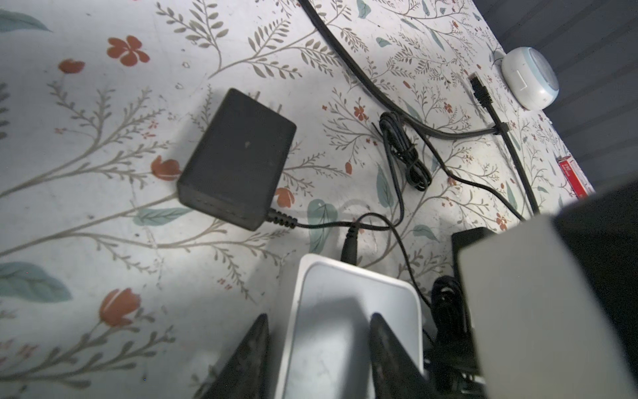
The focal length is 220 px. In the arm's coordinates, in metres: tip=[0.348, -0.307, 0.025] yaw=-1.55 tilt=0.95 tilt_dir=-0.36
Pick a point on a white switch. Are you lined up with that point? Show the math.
White switch: at (345, 283)
Going straight down, the gripper lands at: (317, 329)
Gap right in the picture ≈ 0.009 m
Gap up in the picture ≈ 0.017 m
Picture right, in the arm's axes = (cos(yaw), sin(yaw)) = (cos(-1.55), sin(-1.55)) = (0.021, -1.000)
Picture up, in the arm's axes = (-sin(yaw), cos(yaw)) = (1.000, 0.021)
Move = gap right * picture right + gap up * picture up = 0.009 * (0.021, -1.000) + 0.017 * (1.000, 0.021) = (0.017, -0.009) m
Goal = tip + move = (0.348, -0.307) + (0.017, -0.009) = (0.365, -0.316) m
Distance to move = sqrt(0.017^2 + (-0.009)^2) = 0.019 m
Lined up (within 0.02 m)? 0.019 < 0.02, so yes
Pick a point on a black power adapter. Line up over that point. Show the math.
Black power adapter: at (238, 159)
Going straight down, the gripper lands at: (317, 329)
Gap right in the picture ≈ -0.041 m
Gap up in the picture ≈ 0.061 m
Picture right, in the arm's axes = (cos(yaw), sin(yaw)) = (cos(-1.55), sin(-1.55)) = (0.021, -1.000)
Picture up, in the arm's axes = (-sin(yaw), cos(yaw)) = (1.000, 0.021)
Move = gap right * picture right + gap up * picture up = -0.041 * (0.021, -1.000) + 0.061 * (1.000, 0.021) = (0.060, 0.042) m
Goal = tip + move = (0.348, -0.307) + (0.060, 0.042) = (0.408, -0.265) m
Distance to move = sqrt(0.060^2 + 0.042^2) = 0.073 m
Already lined up (within 0.02 m)? 0.073 >= 0.02, so no
